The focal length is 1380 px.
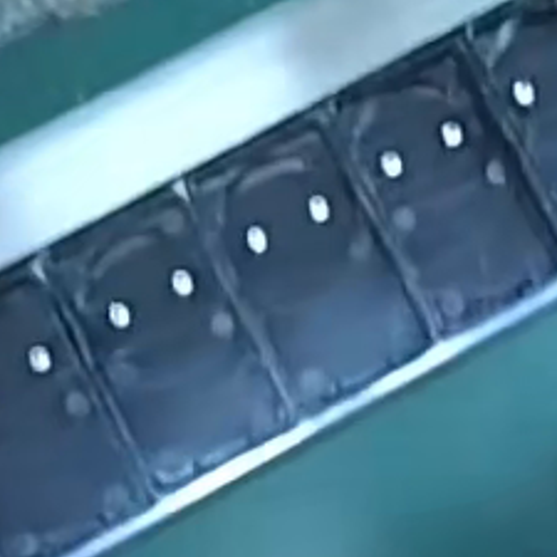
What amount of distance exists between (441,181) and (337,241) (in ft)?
0.112

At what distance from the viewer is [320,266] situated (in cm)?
38.2

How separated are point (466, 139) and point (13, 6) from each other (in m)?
0.162

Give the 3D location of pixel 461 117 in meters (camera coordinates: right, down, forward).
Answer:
(0.051, -0.045, 0.384)

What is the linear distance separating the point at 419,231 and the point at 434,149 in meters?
0.029

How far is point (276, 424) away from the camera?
1.217 ft

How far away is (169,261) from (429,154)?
78 millimetres

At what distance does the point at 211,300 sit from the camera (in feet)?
1.257

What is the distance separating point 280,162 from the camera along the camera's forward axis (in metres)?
0.383

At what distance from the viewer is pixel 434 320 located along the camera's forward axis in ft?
1.195

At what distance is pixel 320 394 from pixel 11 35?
0.553 feet

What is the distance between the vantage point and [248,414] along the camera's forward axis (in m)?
0.370

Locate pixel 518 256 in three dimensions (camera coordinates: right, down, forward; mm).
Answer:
(65, -6, 373)

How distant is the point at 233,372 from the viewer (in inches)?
14.69

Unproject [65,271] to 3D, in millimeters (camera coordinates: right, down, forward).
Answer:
(-58, -2, 379)

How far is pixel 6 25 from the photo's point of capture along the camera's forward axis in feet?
1.479

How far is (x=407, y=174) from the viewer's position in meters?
0.386

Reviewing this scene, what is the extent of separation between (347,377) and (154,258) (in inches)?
2.51
